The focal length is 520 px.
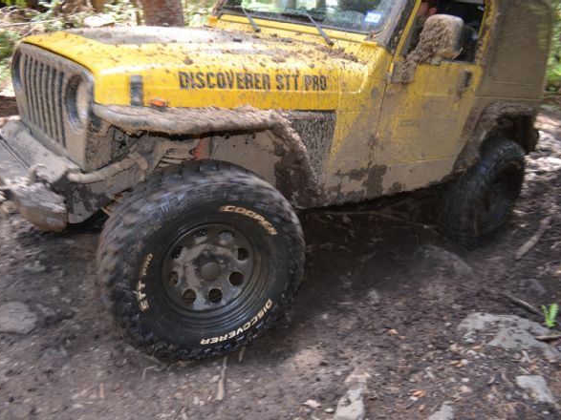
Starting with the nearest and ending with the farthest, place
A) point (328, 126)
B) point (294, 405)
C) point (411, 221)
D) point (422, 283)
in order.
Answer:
1. point (294, 405)
2. point (328, 126)
3. point (422, 283)
4. point (411, 221)

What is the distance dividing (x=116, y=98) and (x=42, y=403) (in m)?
1.43

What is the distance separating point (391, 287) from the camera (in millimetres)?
3529

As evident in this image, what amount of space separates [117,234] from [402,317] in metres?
1.81

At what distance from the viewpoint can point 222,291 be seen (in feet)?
9.04

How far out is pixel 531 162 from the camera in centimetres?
598

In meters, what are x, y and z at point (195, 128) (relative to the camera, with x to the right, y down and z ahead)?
(-0.38, -0.37, 2.31)

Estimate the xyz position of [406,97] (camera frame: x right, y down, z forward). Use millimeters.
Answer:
(774, -690, 3195)

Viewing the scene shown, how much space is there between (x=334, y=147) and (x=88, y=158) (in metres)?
1.35

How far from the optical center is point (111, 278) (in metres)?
2.32

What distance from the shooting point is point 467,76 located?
11.5 feet

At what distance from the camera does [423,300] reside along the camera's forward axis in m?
3.39

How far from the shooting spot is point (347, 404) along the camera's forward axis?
2.43 meters

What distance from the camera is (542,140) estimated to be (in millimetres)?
6755

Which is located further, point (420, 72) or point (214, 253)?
point (420, 72)

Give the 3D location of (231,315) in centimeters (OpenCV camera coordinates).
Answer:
(-26, 56, 272)

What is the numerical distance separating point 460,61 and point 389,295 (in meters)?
1.62

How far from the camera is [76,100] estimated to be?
251 cm

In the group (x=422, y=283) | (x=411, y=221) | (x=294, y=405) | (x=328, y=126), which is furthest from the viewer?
(x=411, y=221)

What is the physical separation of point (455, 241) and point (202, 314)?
243cm

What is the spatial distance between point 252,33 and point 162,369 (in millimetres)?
2201

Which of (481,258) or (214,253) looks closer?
(214,253)

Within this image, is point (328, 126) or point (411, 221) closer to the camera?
point (328, 126)
